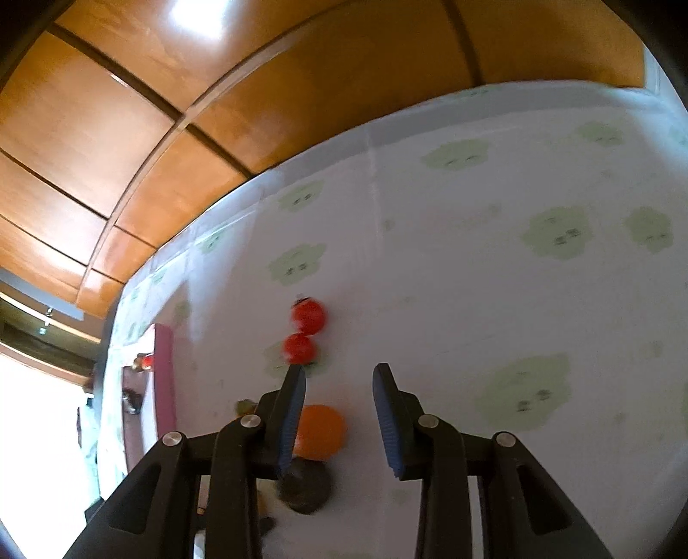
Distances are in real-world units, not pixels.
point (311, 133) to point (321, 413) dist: 35.9 cm.
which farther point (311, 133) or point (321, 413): Point (311, 133).
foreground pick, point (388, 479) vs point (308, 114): Point (388, 479).
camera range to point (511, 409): 12.7 cm.
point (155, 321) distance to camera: 40.1 cm.
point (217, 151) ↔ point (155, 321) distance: 31.7 cm.
